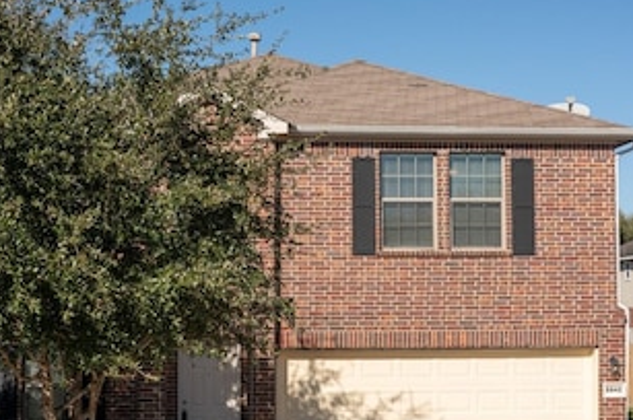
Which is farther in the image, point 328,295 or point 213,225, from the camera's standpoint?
point 328,295

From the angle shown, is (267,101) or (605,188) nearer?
(267,101)

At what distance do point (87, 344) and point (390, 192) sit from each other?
24.6 ft

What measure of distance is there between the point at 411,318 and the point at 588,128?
3.76m

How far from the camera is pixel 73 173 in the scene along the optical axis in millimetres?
7304

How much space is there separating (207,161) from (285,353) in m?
6.08

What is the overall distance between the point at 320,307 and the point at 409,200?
2.04m

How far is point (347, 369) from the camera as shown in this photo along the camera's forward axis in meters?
14.0

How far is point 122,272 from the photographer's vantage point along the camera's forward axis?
7422mm

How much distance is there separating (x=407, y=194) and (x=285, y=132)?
2.16 metres

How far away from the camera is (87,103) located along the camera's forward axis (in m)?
7.46

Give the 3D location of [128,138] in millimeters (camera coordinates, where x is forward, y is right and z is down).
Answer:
(7722, -1501, -566)

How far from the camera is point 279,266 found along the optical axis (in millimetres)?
13556

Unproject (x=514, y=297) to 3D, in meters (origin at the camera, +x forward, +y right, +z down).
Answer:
(14.01, 2.89, 1.28)

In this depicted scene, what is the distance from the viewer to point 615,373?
45.7 feet

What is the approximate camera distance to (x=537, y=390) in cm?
1410

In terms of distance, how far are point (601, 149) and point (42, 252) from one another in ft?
32.2

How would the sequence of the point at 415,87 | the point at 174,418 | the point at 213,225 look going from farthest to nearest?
the point at 415,87 > the point at 174,418 > the point at 213,225

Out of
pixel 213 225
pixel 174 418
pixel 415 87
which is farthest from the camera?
pixel 415 87

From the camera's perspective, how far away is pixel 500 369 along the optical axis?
14.1m

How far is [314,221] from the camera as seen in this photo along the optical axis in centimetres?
1395

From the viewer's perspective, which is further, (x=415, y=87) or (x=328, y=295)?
(x=415, y=87)

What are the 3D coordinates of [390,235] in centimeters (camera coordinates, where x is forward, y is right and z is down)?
(1407, 108, 38)
